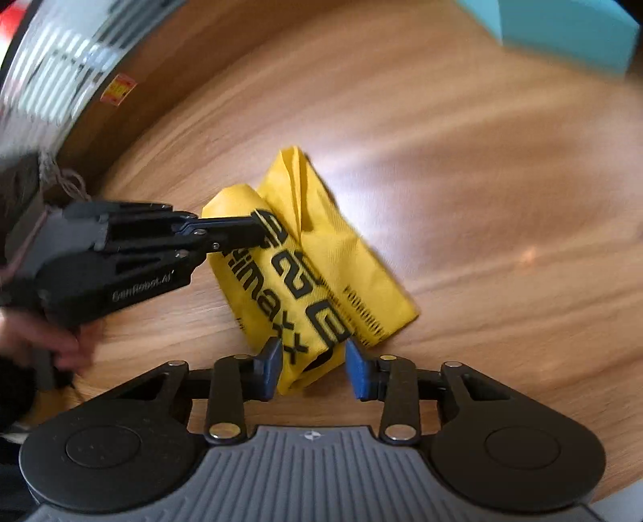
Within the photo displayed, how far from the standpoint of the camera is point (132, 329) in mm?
365

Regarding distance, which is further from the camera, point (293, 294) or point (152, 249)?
point (293, 294)

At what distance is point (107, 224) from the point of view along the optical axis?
0.136 metres

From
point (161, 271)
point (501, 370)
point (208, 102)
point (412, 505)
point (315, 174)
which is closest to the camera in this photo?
point (412, 505)

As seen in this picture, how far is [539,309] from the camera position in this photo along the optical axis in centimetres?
16.4

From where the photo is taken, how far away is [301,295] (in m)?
0.170

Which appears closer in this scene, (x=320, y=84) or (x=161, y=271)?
(x=161, y=271)

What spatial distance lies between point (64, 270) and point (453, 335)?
23.2 centimetres

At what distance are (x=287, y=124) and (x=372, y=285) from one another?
208 mm

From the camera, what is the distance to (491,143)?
0.644ft

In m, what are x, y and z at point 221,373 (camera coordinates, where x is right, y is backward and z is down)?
(-0.028, -0.085, 0.030)

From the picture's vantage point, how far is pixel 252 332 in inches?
7.09

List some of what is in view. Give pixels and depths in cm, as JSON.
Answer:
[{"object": "small yellow-and-red sticker", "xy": [119, 89], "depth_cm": 36.6}]

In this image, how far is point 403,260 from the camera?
8.55 inches

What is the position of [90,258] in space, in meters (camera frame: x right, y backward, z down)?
(-0.103, -0.111, -0.007)

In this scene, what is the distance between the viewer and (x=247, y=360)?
0.100 metres

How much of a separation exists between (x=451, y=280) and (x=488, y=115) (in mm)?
150

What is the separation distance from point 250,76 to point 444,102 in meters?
0.278
